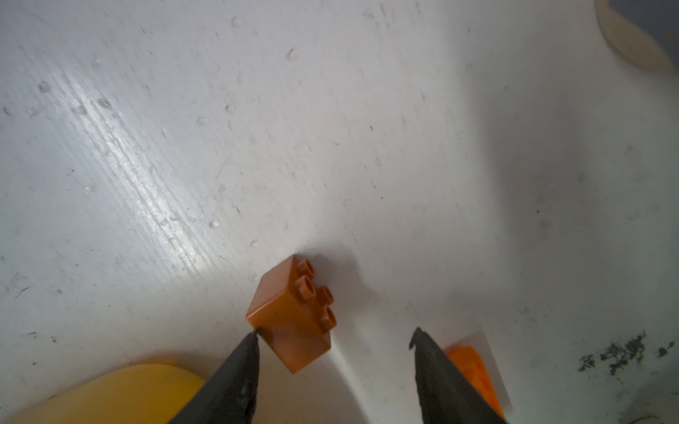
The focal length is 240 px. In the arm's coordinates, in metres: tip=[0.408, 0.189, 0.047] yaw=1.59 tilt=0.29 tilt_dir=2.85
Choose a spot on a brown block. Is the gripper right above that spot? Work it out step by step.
Brown block: at (290, 319)
Going straight down, the gripper lands at: (335, 333)
Offset right in the image: about -0.018 m
Offset up in the image: about 0.010 m
Image right, in the arm's axes = (cos(yaw), sin(yaw)) = (cos(1.59), sin(1.59)) = (-0.019, 1.000)
Image up, in the arm's axes = (-sin(yaw), cos(yaw)) = (-1.000, -0.019)
Move = offset right * image right + offset up * image up = -0.018 * (-0.019, 1.000) + 0.010 * (-1.000, -0.019) = (-0.010, -0.018) m
Target = tip + move = (0.408, 0.189) + (-0.010, -0.018) = (0.398, 0.171) m
Length of the move = sqrt((-0.010)^2 + (-0.018)^2) = 0.021 m
Lined up (within 0.02 m)? 0.021 >= 0.02, so no
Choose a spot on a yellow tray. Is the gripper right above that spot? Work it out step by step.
Yellow tray: at (110, 389)
Going straight down, the gripper lands at: (335, 333)
Offset right in the image: about -0.096 m
Offset up in the image: about -0.023 m
Image right, in the arm's axes = (cos(yaw), sin(yaw)) = (cos(1.59), sin(1.59)) = (-0.019, 1.000)
Image up, in the arm's axes = (-sin(yaw), cos(yaw)) = (-1.000, -0.019)
Move = offset right * image right + offset up * image up = -0.096 * (-0.019, 1.000) + (-0.023) * (-1.000, -0.019) = (0.025, -0.096) m
Target = tip + move = (0.408, 0.189) + (0.025, -0.096) = (0.433, 0.093) m
Length of the move = sqrt(0.025^2 + (-0.096)^2) = 0.099 m
Lined up (within 0.02 m)? 0.099 >= 0.02, so no
